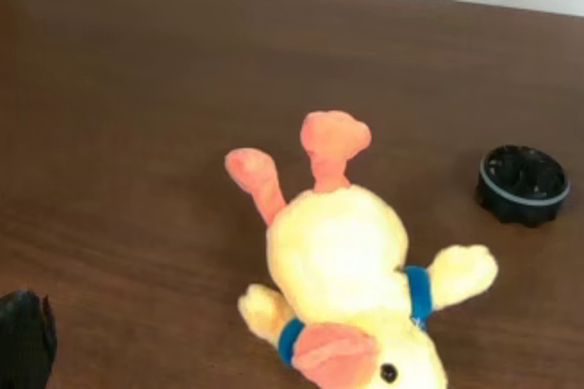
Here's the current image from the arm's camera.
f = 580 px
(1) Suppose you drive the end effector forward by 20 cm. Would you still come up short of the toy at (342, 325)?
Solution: No
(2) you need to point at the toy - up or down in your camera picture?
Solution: Down, in the camera frame.
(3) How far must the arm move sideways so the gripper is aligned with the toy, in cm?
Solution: Roughly 0.5 cm to the right.
